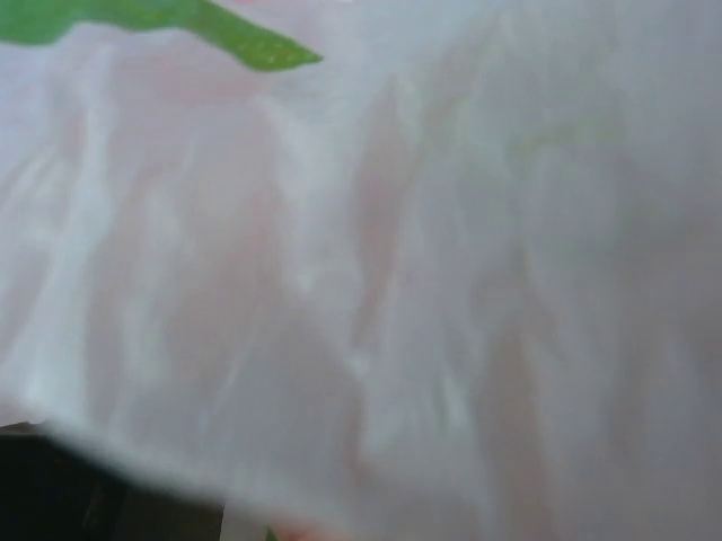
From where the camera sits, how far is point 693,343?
165mm

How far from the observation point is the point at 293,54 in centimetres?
24.8

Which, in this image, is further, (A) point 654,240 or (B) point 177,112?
(B) point 177,112

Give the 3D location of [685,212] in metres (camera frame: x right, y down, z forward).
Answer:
(0.123, -0.023, 0.168)

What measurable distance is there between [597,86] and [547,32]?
0.033m

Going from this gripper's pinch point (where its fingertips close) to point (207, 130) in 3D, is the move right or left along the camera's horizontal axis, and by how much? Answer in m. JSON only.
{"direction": "left", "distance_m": 0.091}

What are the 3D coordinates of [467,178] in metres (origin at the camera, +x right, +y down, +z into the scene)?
(0.048, -0.043, 0.204)

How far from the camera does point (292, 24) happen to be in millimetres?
249

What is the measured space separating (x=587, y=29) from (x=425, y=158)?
8.5 cm

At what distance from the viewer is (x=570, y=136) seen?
0.186 meters

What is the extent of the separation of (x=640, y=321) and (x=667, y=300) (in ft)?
0.041

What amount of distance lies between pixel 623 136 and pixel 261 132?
0.603 feet

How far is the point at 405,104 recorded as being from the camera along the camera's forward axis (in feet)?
0.715

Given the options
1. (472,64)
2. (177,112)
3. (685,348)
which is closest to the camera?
(685,348)

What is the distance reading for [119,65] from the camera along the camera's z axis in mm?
311

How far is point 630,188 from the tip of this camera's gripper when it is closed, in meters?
0.127

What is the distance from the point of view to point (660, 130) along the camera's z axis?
0.172m

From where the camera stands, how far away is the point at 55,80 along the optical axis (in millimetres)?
342

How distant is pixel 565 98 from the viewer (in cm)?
18.7

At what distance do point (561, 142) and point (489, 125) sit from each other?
0.106ft

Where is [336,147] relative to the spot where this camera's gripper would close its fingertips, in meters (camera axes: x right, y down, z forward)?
(-0.008, -0.086, 0.084)

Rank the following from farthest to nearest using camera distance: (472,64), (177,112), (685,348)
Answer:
(177,112), (472,64), (685,348)

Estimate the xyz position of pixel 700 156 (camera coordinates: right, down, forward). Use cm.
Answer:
(12.8, -4.4, 16.6)

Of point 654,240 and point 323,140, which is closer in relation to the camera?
point 654,240

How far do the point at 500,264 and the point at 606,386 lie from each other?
2.54 inches

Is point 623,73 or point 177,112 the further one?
point 177,112
